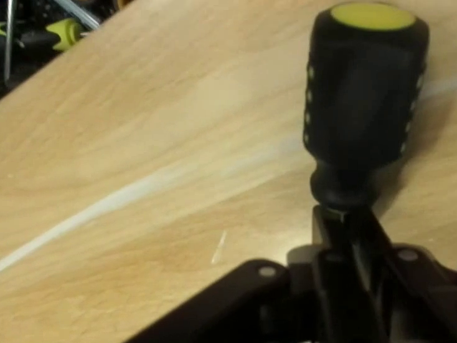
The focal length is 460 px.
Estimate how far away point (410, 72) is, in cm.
12.5
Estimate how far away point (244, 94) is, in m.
0.16
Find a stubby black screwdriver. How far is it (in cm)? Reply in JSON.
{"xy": [368, 93], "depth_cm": 12.8}
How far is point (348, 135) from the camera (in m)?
0.14
